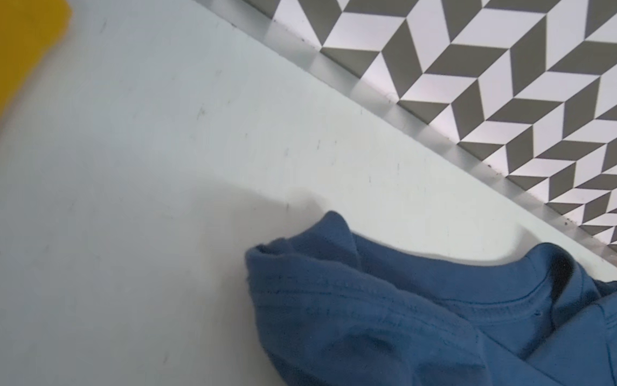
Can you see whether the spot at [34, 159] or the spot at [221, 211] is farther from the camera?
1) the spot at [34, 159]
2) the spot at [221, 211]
2
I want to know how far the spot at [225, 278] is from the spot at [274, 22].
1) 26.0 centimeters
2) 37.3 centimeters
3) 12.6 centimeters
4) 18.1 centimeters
3
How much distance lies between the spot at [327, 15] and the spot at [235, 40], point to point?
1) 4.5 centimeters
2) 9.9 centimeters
1
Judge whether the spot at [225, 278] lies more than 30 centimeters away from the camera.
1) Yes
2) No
2
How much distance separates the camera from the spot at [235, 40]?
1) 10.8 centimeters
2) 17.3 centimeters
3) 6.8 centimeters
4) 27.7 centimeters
2
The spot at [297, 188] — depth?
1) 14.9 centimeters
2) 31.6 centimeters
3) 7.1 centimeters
1
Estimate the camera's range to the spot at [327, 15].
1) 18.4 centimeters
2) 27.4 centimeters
1
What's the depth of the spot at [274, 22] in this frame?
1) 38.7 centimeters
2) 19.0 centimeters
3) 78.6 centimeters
2
